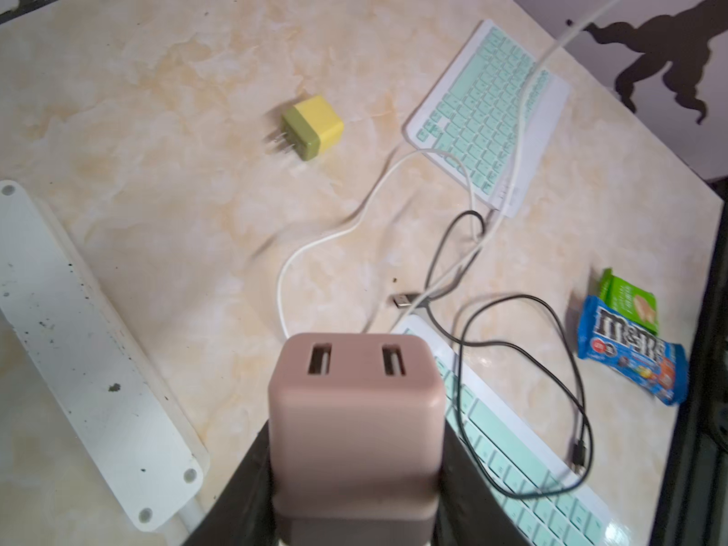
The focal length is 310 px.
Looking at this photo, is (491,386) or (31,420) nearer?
(31,420)

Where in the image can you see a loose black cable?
[520,296]

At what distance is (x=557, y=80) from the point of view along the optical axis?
438 millimetres

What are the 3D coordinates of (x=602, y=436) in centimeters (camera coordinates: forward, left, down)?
(31.0, -22.8, 14.7)

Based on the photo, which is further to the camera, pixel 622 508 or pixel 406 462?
pixel 622 508

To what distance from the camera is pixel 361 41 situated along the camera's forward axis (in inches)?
13.67

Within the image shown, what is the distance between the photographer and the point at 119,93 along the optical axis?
0.808ft

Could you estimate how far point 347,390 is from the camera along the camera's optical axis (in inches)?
2.61

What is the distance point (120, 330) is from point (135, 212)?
9.0 centimetres

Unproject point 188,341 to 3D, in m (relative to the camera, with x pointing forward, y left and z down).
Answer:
(0.220, 0.130, 0.046)

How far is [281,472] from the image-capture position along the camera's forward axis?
0.228 ft

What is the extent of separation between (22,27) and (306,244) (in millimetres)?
291

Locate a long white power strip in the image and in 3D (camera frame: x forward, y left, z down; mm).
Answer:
(65,340), at (176, 180, 38)

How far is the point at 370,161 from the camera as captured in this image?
1.016 feet

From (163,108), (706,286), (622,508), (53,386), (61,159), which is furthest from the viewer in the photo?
(706,286)

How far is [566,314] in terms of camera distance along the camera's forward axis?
33.5 centimetres

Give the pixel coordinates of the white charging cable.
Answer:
(281,299)

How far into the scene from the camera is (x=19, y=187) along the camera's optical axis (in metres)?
0.186

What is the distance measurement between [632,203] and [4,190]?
632mm

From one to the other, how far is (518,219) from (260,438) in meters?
0.349
